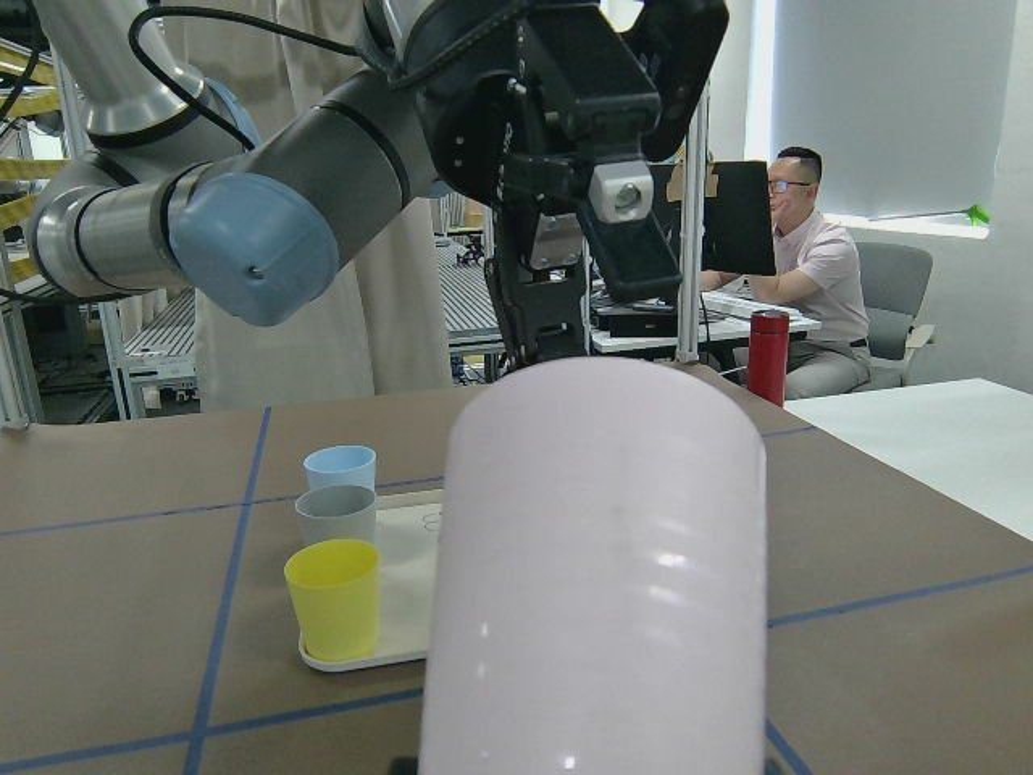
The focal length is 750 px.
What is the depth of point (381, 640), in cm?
64.4
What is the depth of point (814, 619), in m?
0.654
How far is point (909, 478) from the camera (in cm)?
92.2
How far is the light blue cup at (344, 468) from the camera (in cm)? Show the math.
Real span ≈ 8.0 cm
Endpoints: (305, 468), (375, 468)
Span in the image = 375 - 305 = 70 px
Distance = focal length × real span / span in the image = 750 × 8.0 / 70 = 85.7 cm
